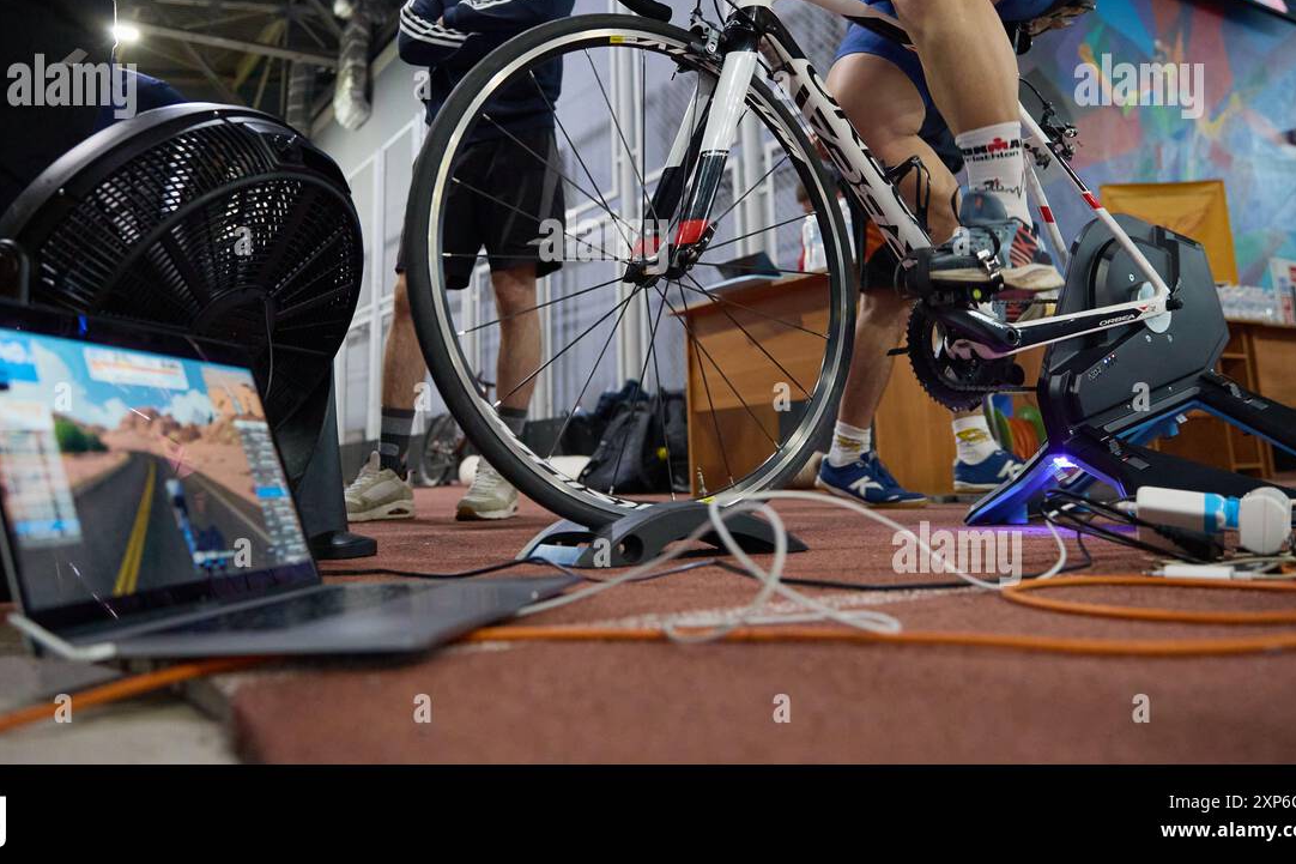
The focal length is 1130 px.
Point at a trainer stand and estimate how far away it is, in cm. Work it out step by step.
Pixel: (648, 538)
Edges: (524, 548), (797, 538)
Size in pixels = √((797 − 524)² + (548 − 538)²) = 273 px
Physical size ≈ 30.1 cm
Distance = focal length × physical size / size in pixels = 1130 × 30.1 / 273 = 124.6 cm
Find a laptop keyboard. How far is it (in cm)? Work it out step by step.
Pixel: (296, 610)
Edges: (168, 632), (411, 587)
Size in pixels = √((411 − 168)² + (632 − 587)²) = 247 px
Physical size ≈ 19.3 cm
Distance = focal length × physical size / size in pixels = 1130 × 19.3 / 247 = 88.3 cm
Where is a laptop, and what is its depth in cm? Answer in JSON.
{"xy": [163, 501], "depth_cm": 91.4}
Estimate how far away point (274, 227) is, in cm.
119.2
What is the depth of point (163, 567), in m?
0.892
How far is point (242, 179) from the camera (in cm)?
110.9
